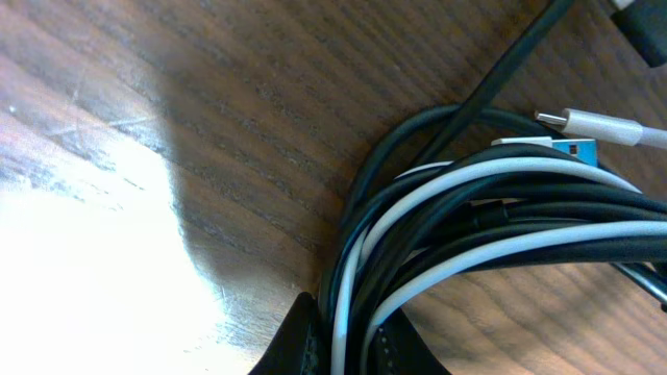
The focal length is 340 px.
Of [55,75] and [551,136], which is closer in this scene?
[55,75]

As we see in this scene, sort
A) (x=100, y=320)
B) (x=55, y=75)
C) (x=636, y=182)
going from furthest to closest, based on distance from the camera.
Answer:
(x=636, y=182) → (x=100, y=320) → (x=55, y=75)

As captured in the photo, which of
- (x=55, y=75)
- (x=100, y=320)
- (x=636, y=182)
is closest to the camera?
(x=55, y=75)

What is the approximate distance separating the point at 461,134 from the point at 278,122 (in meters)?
0.051

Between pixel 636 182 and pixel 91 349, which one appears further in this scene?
pixel 636 182

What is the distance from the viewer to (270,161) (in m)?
0.085

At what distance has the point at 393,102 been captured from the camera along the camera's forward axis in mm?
86

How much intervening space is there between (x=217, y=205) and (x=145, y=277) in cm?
2.8

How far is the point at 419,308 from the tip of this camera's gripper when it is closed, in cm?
3.5

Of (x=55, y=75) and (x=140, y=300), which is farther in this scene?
(x=140, y=300)

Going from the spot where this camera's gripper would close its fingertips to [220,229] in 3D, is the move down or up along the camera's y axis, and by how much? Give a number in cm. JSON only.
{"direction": "up", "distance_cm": 2.3}

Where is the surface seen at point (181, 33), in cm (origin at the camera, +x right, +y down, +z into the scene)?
(-3.3, -3.3, 7.1)

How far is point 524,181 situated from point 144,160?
3.61 inches

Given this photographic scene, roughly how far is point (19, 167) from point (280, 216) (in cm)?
5.9

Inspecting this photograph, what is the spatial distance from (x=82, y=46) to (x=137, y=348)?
0.080 meters

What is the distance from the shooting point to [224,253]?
0.299 ft

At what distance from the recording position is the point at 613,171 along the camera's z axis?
0.355 ft

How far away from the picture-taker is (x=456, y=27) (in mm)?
83

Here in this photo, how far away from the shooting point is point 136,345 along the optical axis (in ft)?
0.312

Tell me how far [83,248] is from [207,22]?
6.2cm

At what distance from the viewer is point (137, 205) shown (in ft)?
0.268

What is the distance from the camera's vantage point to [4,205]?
2.97 inches

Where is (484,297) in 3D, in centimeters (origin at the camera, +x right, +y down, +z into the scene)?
(5.2, 3.8, 11.8)

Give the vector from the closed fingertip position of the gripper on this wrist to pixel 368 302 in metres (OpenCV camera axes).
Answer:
(0.008, -0.008, -0.018)

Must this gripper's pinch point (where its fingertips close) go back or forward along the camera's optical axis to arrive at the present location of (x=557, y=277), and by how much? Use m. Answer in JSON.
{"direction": "forward", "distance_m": 0.027}

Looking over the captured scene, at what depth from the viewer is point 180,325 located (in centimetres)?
9.6

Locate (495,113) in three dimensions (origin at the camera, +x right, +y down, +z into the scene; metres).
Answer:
(0.042, -0.020, 0.090)
